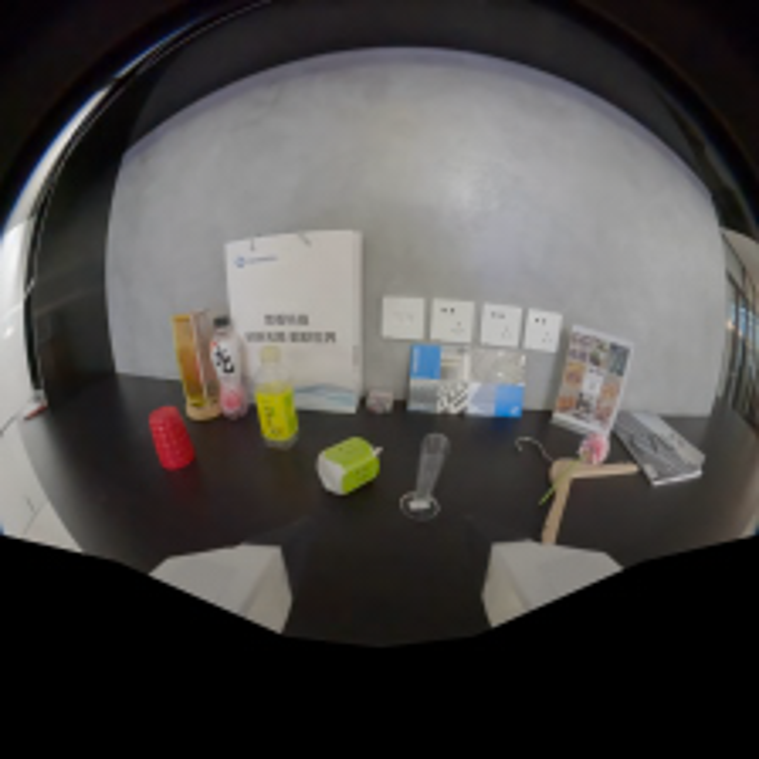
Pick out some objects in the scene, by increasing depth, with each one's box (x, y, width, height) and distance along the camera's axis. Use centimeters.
green tissue pack: [319, 437, 61, 58]; 36.5 cm
red plastic cup: [149, 407, 44, 64]; 37.9 cm
wooden clothes hanger: [515, 437, 125, 109]; 39.6 cm
yellow drink bottle: [254, 346, 44, 105]; 43.8 cm
clear pink drink bottle: [210, 315, 41, 105]; 49.4 cm
blue and white box: [407, 346, 118, 71]; 60.1 cm

